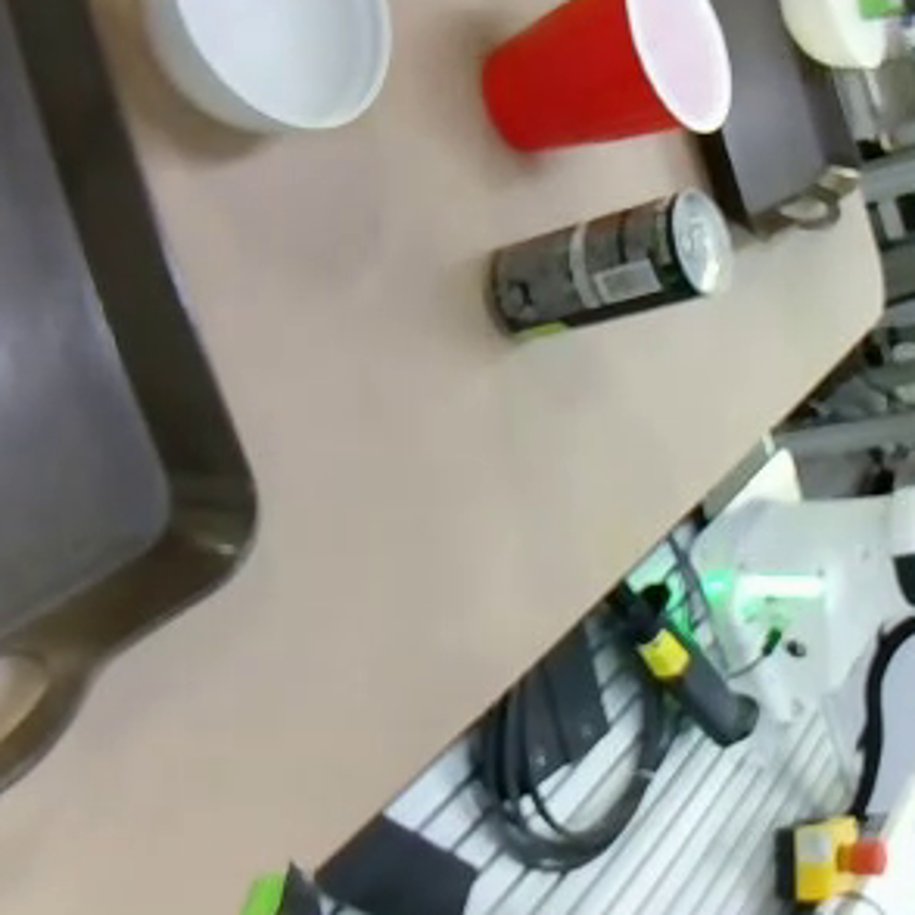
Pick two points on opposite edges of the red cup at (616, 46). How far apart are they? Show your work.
True span ~ 12.9 cm
Edge pixels: (486, 61), (724, 35)
Span in pixels = sqrt((724 - 486)**2 + (61 - 35)**2) = 239 px
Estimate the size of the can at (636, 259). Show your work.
True span ~ 12.1 cm
Edge pixels: (493, 299), (730, 234)
Span in pixels = sqrt((730 - 493)**2 + (299 - 234)**2) = 246 px
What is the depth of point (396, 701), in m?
0.47
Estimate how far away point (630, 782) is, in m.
0.86
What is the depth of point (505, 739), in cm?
72.8
